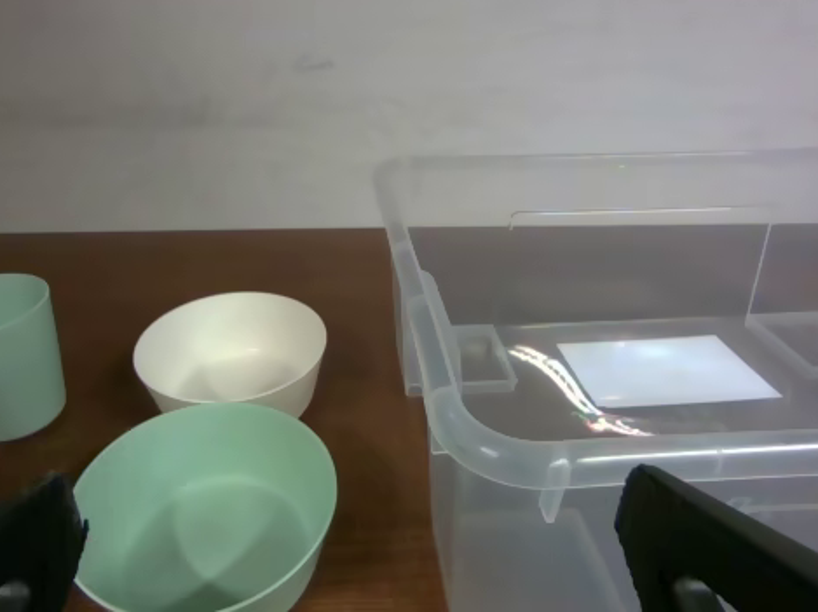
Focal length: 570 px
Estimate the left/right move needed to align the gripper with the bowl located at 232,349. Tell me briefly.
9 centimetres left, more or less.
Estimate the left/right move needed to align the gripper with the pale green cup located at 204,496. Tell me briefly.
8 centimetres left, more or less.
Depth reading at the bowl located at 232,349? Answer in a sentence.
I'd estimate 40 centimetres.
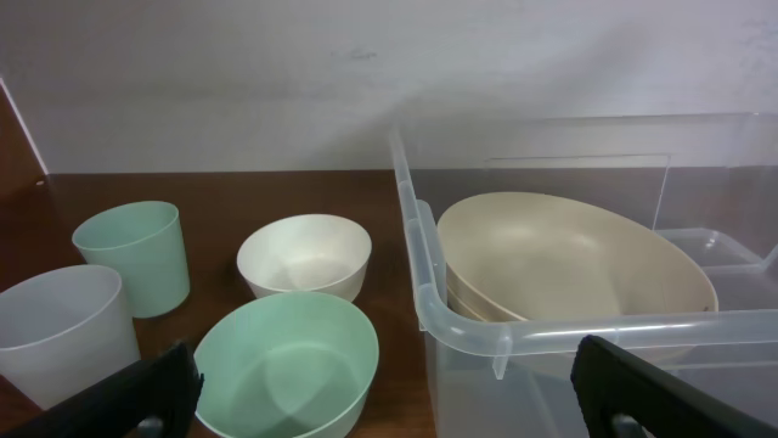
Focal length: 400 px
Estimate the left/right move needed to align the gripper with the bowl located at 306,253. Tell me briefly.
9 centimetres left, more or less.
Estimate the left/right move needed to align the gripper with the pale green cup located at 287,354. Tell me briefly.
8 centimetres left, more or less.
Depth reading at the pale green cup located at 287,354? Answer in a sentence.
I'd estimate 31 centimetres.
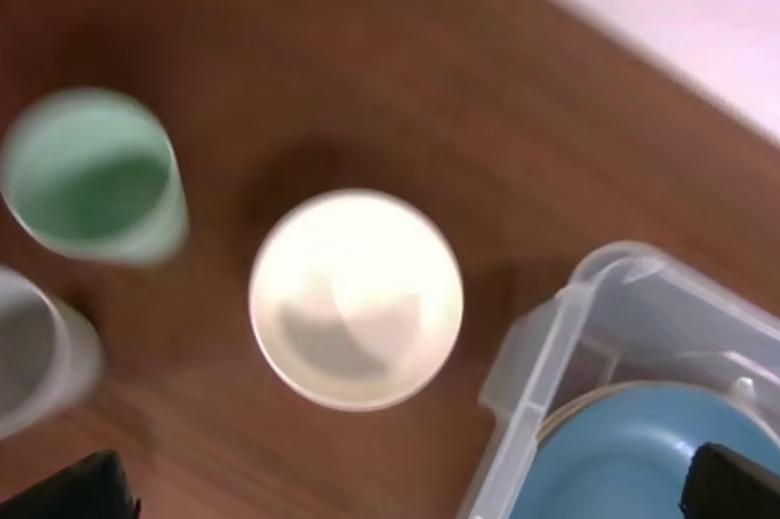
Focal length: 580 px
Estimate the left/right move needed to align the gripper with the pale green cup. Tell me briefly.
19 centimetres left, more or less.
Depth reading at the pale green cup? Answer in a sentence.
I'd estimate 33 centimetres.
